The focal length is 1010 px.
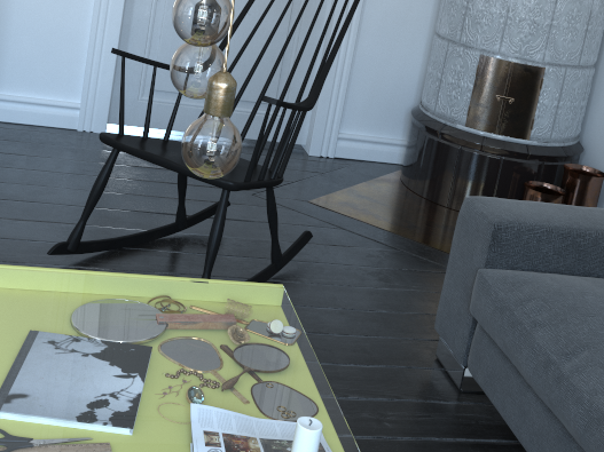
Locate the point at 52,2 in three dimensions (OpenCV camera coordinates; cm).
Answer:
(-105, -94, 419)

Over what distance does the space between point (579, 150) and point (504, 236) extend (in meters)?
1.88

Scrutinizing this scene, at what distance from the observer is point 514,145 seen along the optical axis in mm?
4112

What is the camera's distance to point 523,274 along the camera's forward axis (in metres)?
2.55

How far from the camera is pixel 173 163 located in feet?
9.33

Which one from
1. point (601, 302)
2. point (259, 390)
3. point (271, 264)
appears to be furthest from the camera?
point (259, 390)

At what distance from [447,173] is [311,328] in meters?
1.50

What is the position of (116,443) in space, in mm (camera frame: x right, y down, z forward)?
(-1805, 2091, 10308)

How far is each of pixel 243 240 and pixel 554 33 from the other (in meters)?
1.54

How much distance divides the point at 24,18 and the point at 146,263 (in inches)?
62.0

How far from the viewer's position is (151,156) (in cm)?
288

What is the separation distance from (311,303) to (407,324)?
0.29 metres

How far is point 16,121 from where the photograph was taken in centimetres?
433

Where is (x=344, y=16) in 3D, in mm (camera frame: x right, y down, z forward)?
(190, -937, 4453)

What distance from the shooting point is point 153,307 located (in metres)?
10.4

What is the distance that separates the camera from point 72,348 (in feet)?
32.7

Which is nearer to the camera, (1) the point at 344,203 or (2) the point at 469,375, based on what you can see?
(2) the point at 469,375

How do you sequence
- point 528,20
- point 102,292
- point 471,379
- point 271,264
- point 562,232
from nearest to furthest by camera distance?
point 562,232 → point 471,379 → point 271,264 → point 528,20 → point 102,292

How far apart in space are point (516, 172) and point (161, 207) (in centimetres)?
147

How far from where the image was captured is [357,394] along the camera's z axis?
104 inches

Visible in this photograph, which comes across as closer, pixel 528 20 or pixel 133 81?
pixel 528 20

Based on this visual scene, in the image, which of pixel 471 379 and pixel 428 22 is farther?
pixel 428 22

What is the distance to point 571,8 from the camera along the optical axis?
3954mm
